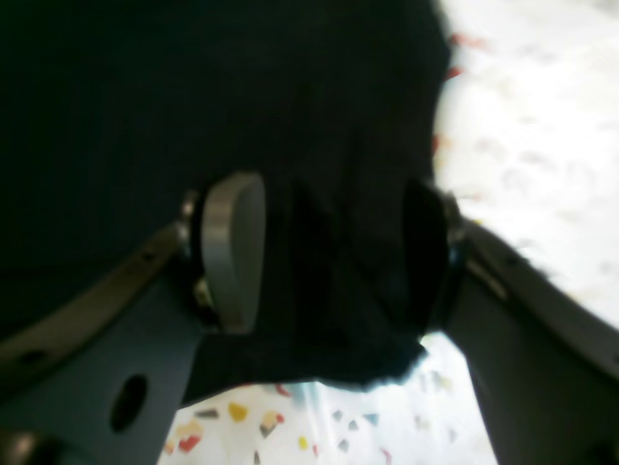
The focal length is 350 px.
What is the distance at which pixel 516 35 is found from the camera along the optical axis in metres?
0.177

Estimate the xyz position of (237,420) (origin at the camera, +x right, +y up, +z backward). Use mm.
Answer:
(-45, -119, -226)

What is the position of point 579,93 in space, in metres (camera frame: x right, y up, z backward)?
(0.139, 0.071, -0.173)

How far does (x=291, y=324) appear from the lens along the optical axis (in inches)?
7.52

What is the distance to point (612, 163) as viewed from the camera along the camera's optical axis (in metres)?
0.172

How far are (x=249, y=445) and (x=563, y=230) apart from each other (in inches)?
8.81

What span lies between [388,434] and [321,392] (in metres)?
0.046

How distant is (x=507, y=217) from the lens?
185mm

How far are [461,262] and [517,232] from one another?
12.9 cm

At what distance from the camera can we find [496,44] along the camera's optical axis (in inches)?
7.06

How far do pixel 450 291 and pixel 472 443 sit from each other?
16.4cm

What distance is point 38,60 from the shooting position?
215 millimetres

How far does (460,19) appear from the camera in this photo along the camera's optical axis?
0.184m

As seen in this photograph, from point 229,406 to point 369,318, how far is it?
114 mm

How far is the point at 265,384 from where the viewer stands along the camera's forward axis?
0.216m

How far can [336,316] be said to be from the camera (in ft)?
0.605

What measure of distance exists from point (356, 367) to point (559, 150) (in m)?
0.158

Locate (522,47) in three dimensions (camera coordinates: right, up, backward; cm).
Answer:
(11.1, 9.6, -17.7)
